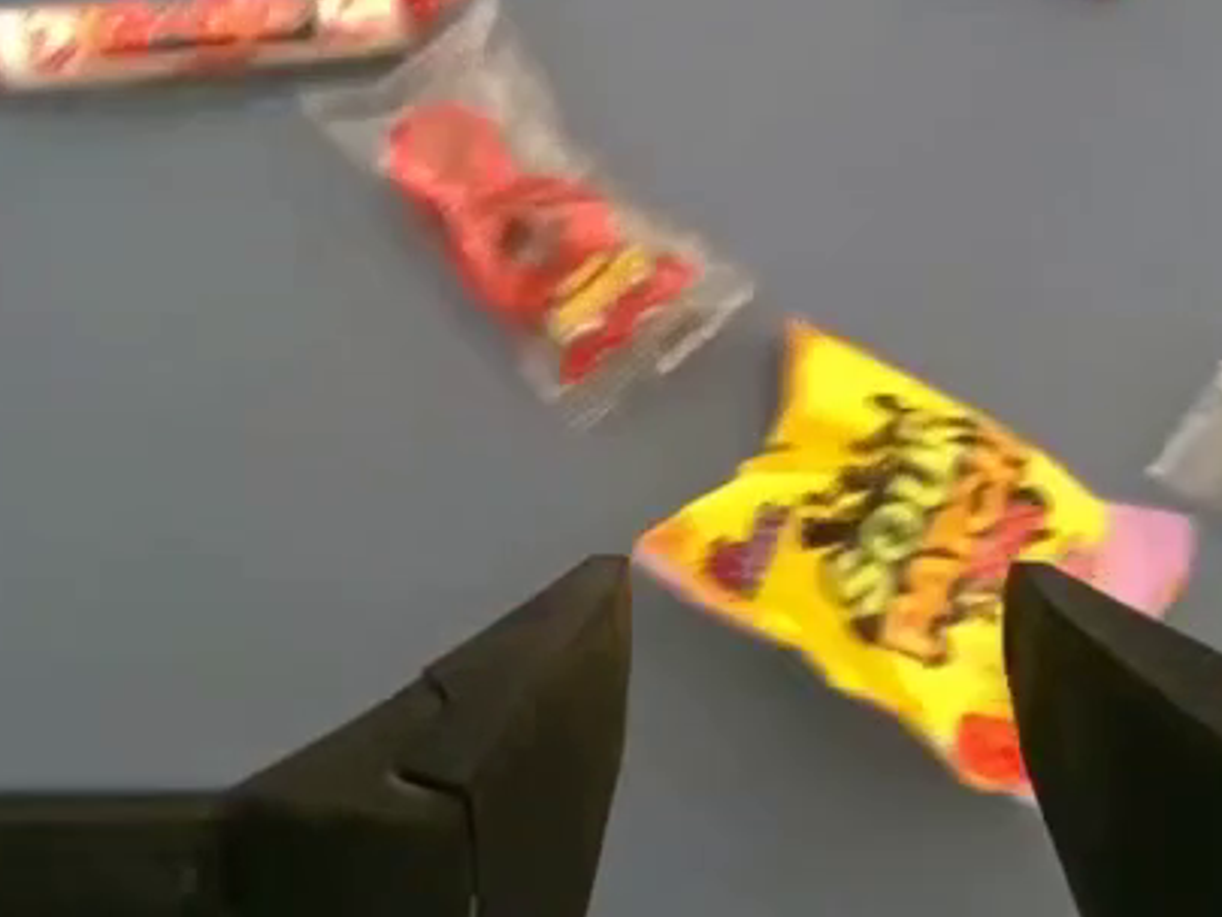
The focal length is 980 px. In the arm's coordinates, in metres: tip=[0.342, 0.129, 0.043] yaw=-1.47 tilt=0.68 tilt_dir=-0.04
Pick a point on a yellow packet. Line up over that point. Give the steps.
Yellow packet: at (860, 537)
Where the gripper would land: (794, 619)
Gap right in the image ≈ 0.009 m
Gap up in the image ≈ 0.012 m
Image right, in the arm's axes = (cos(yaw), sin(yaw)) = (cos(-1.47), sin(-1.47)) = (0.101, -0.995)
Image up, in the arm's axes = (-sin(yaw), cos(yaw)) = (0.995, 0.101)
Move = gap right × image right + gap up × image up = 0.009 × (0.101, -0.995) + 0.012 × (0.995, 0.101) = (0.013, -0.008) m
Goal = tip + move = (0.342, 0.129) + (0.013, -0.008) = (0.355, 0.121) m
Length of the move = √(0.013² + (-0.008)²) = 0.015 m
Lined up before the move (within 0.02 m)? 0.015 < 0.02, so yes
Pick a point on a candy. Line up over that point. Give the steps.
Candy: at (74, 43)
Where the gripper would land: (794, 619)
Gap right in the image ≈ -0.113 m
Gap up in the image ≈ 0.089 m
Image right, in the arm's axes = (cos(yaw), sin(yaw)) = (cos(-1.47), sin(-1.47)) = (0.101, -0.995)
Image up, in the arm's axes = (-sin(yaw), cos(yaw)) = (0.995, 0.101)
Move = gap right × image right + gap up × image up = -0.113 × (0.101, -0.995) + 0.089 × (0.995, 0.101) = (0.077, 0.121) m
Goal = tip + move = (0.342, 0.129) + (0.077, 0.121) = (0.419, 0.250) m
Length of the move = √(0.077² + 0.121²) = 0.143 m
Lined up before the move (within 0.02 m)? 0.143 ≥ 0.02, so no
